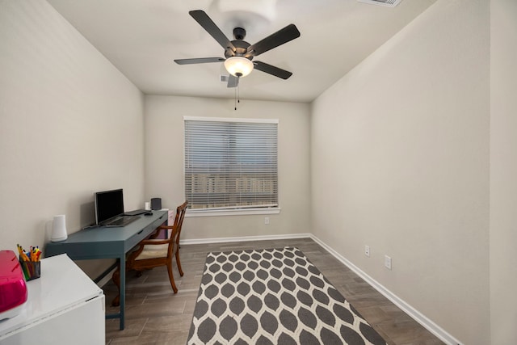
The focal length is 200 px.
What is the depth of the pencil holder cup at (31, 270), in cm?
116.7
